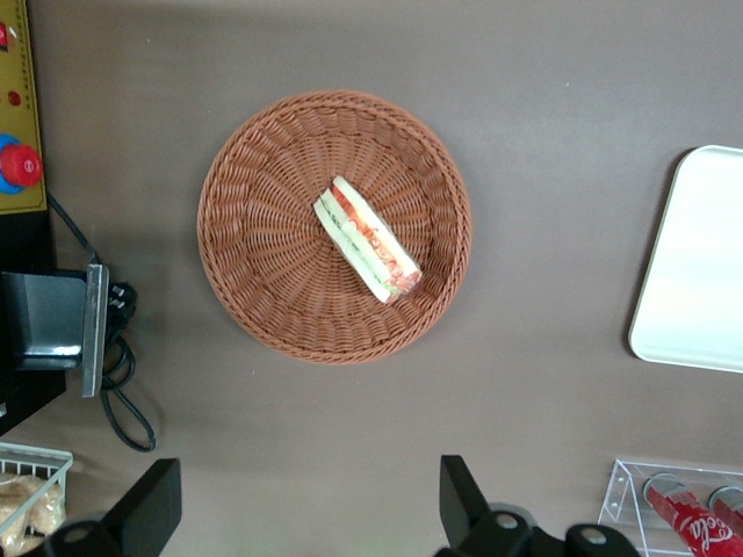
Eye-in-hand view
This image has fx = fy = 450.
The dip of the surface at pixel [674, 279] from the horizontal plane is 1 degree.
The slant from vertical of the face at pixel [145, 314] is 90 degrees.
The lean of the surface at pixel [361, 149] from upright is 86 degrees.
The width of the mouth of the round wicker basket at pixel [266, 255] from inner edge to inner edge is 27.2 cm.
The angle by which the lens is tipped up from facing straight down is 13 degrees.
